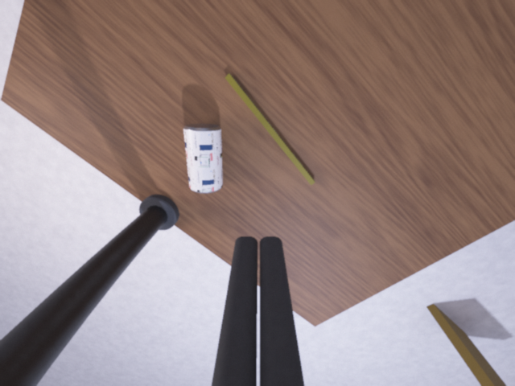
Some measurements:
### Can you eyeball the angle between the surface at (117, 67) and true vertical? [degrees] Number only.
90

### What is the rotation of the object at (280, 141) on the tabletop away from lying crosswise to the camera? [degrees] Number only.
49

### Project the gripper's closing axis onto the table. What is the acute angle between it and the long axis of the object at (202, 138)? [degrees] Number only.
87

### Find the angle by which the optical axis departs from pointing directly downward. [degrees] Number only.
26

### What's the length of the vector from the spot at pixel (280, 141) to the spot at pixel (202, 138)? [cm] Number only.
14.3

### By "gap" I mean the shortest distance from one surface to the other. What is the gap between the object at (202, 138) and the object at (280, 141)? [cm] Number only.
6.2

